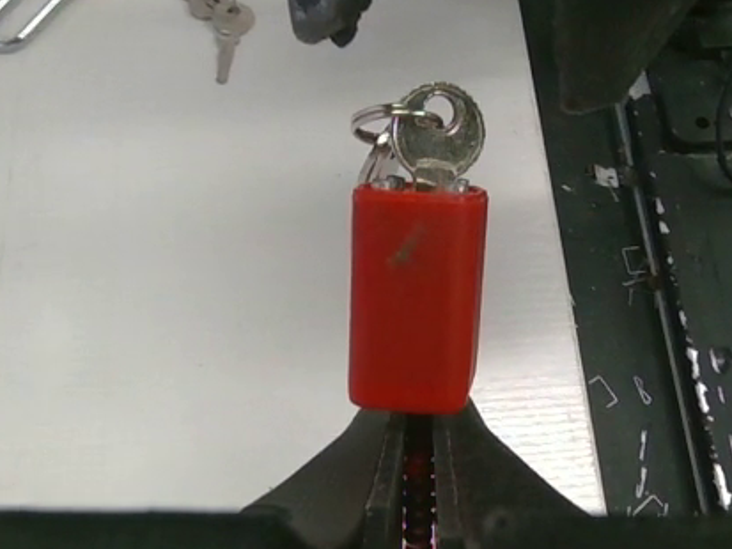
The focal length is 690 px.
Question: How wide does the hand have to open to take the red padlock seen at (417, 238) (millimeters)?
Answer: 17

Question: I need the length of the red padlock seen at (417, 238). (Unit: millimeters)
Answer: 30

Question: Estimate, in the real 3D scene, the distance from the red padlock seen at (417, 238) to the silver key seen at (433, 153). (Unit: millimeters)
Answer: 18

